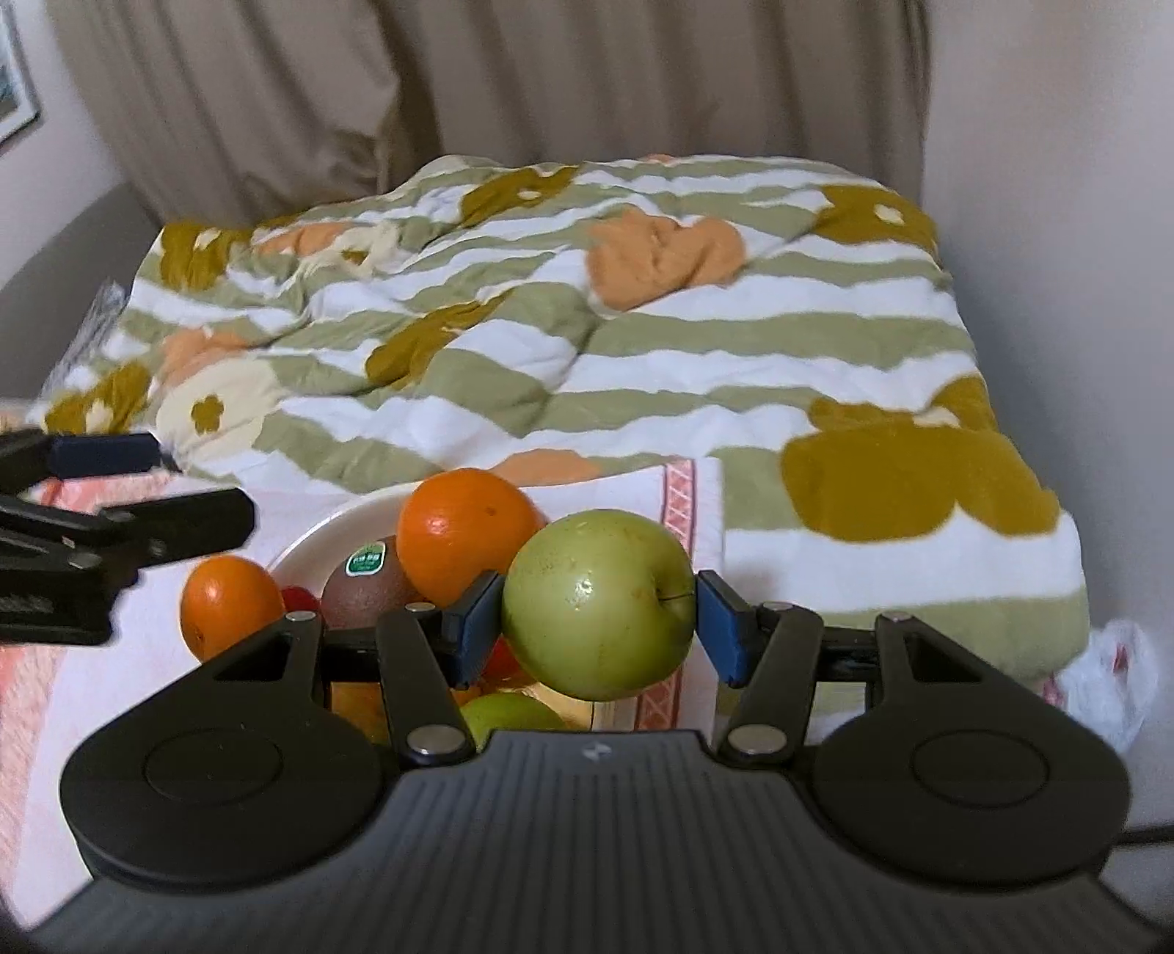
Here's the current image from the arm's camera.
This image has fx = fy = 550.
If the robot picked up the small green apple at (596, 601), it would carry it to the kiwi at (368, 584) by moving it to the left in the frame.
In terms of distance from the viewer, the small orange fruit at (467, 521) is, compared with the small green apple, farther.
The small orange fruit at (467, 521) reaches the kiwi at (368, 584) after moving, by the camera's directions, 47 mm left, 30 mm down and 11 mm forward.
